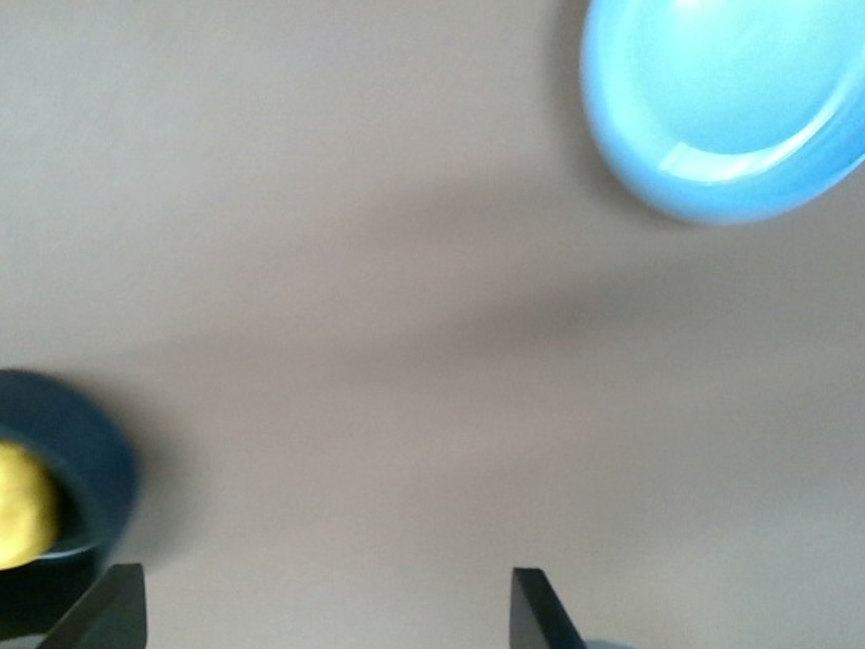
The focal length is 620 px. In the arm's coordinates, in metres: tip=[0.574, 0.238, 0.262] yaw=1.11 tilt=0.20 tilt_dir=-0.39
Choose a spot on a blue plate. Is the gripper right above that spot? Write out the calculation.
Blue plate: at (733, 81)
Going straight down, the gripper lands at: (347, 323)
Gap right in the picture ≈ 0.230 m
Gap up in the picture ≈ 0.144 m
Picture right, in the arm's axes = (cos(yaw), sin(yaw)) = (cos(1.11), sin(1.11)) = (0.445, 0.896)
Picture up, in the arm's axes = (-sin(yaw), cos(yaw)) = (-0.896, 0.445)
Move = gap right · picture right + gap up · picture up = 0.230 · (0.445, 0.896) + 0.144 · (-0.896, 0.445) = (-0.027, 0.270) m
New position = tip + move = (0.574, 0.238) + (-0.027, 0.270) = (0.547, 0.508) m
Distance to move = √((-0.027)² + 0.270²) = 0.271 m
Lined up (within 0.02 m)? 0.271 ≥ 0.02, so no
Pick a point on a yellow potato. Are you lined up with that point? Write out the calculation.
Yellow potato: at (2, 493)
Going straight down, the gripper lands at: (347, 323)
Gap right in the picture ≈ -0.206 m
Gap up in the picture ≈ -0.081 m
Picture right, in the arm's axes = (cos(yaw), sin(yaw)) = (cos(1.11), sin(1.11)) = (0.445, 0.896)
Picture up, in the arm's axes = (-sin(yaw), cos(yaw)) = (-0.896, 0.445)
Move = gap right · picture right + gap up · picture up = -0.206 · (0.445, 0.896) + (-0.081) · (-0.896, 0.445) = (-0.019, -0.221) m
New position = tip + move = (0.574, 0.238) + (-0.019, -0.221) = (0.555, 0.017) m
Distance to move = √((-0.019)² + (-0.221)²) = 0.222 m
Lined up (within 0.02 m)? 0.222 ≥ 0.02, so no
